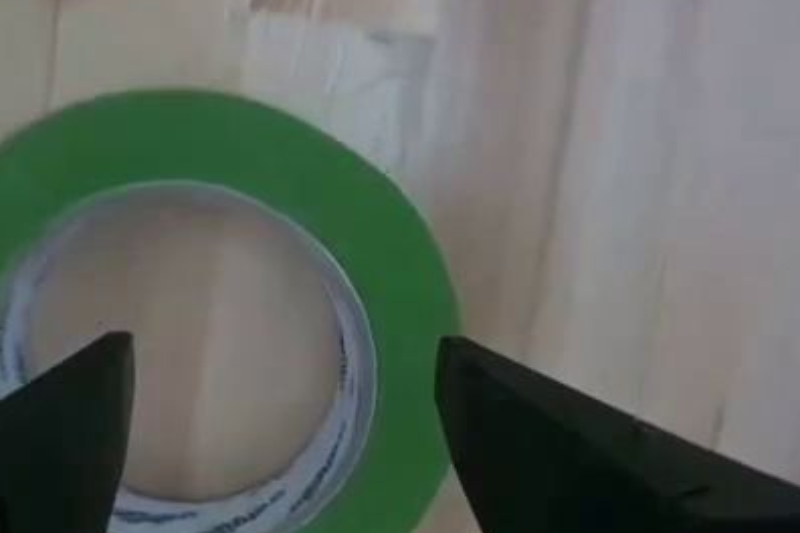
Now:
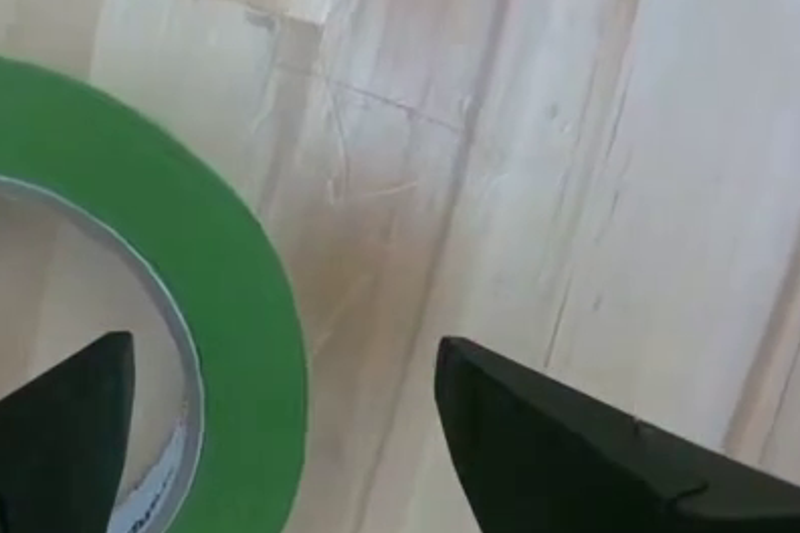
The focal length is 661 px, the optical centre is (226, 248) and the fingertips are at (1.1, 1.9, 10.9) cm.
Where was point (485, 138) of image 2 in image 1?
[579, 120]
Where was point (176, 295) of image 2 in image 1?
[343, 264]
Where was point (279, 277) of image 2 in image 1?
[429, 240]
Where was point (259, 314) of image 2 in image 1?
[415, 276]
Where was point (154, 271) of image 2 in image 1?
[323, 246]
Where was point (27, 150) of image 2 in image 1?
[215, 159]
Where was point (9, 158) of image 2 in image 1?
[198, 167]
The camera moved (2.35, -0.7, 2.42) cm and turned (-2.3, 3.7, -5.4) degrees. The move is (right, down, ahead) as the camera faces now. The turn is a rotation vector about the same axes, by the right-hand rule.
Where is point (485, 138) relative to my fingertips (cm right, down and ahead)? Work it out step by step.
Same point in image 1: (579, 120)
Lens distortion: small
Without the rotation = (579, 120) rotated by (2.3, -3.7, 5.4) degrees = (540, 128)
Parallax in x = 540 - 485 = 55 px
Pixels from centre = 540 - 226 = 314 px
Depth = (focal length * move right - pixels from centre * move ahead) / parallax = (661 * 2.35 - 314 * 2.42) / 55 = (1553.35 - 759.88) / 55 = 793.47 / 55 = 14.4 cm
Right of the camera = (x - centre x) * depth / focal length = (485 - 226) * 14.4 / 661 = 5.6 cm
Down from the camera = (y - centre y) * depth / focal length = (138 - 248) * 14.4 / 661 = -2.4 cm
Offset = (right, down, depth) - fingertips = (5.6, -2.4, 14.4) - (1.1, 1.9, 10.9) = (4.5, -4.3, 3.5) cm
Is that point where the fingertips would close? no
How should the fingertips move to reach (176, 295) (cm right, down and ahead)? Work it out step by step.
Same point in image 1: (343, 264)
Lens distortion: small
Without the rotation = (343, 264) rotated by (2.3, -3.7, 5.4) degrees = (299, 246)
Parallax in x = 299 - 176 = 123 px
Pixels from centre = 299 - 226 = 73 px
Depth = (focal length * move right - pixels from centre * move ahead) / parallax = (661 * 2.35 - 73 * 2.42) / 123 = (1553.35 - 176.66) / 123 = 1376.69 / 123 = 11.2 cm
Right of the camera = (x - centre x) * depth / focal length = (176 - 226) * 11.2 / 661 = -0.8 cm
Down from the camera = (y - centre y) * depth / focal length = (295 - 248) * 11.2 / 661 = 0.8 cm
Offset = (right, down, depth) - fingertips = (-0.8, 0.8, 11.2) - (1.1, 1.9, 10.9) = (-1.9, -1.1, 0.3) cm
Is that point where the fingertips would close? maybe
